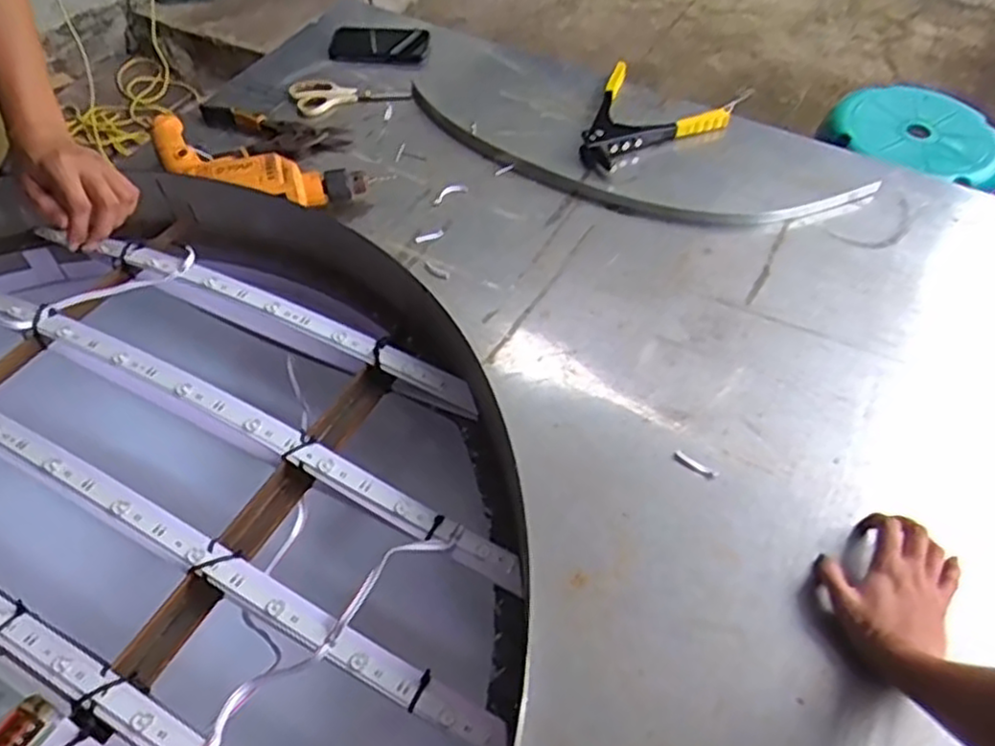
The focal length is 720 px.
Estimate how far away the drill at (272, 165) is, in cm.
98.9
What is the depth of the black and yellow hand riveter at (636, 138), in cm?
110.2
